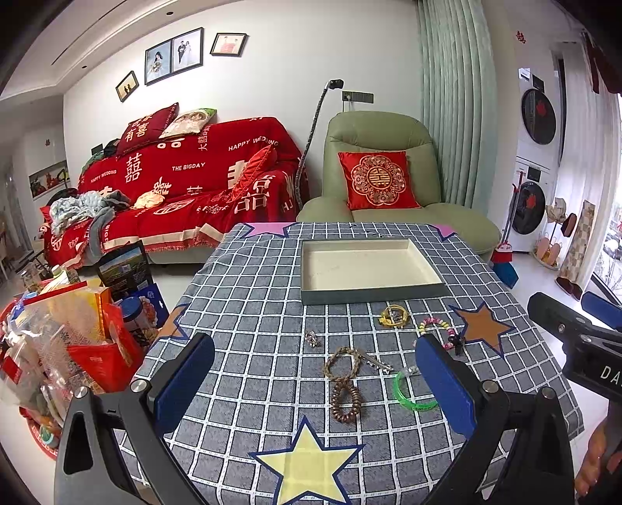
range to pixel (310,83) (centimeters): 151.6
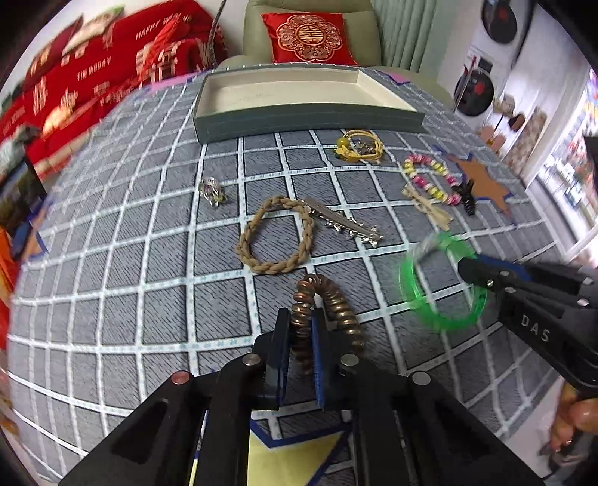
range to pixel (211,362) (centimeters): 11.2
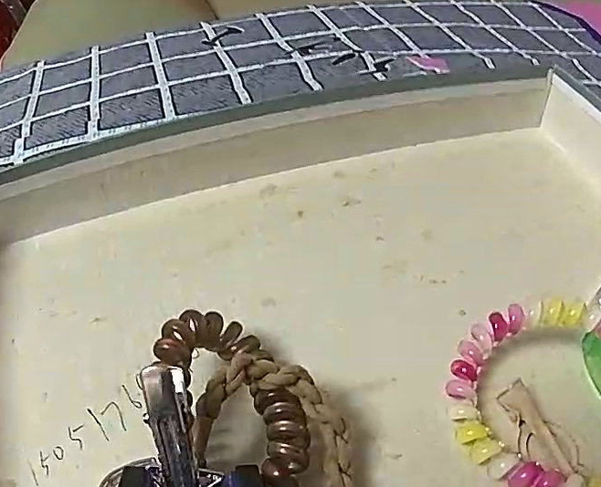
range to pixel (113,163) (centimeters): 20.8
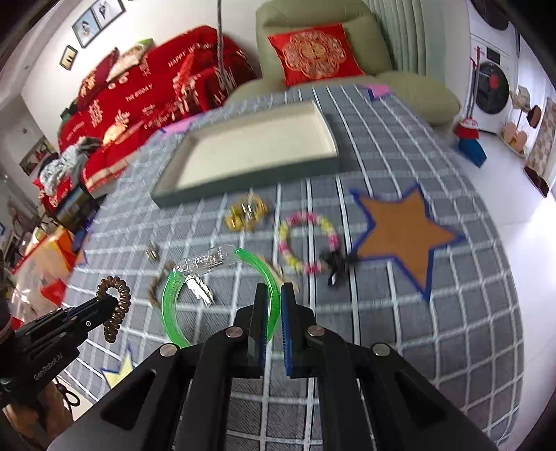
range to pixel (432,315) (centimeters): 14.7
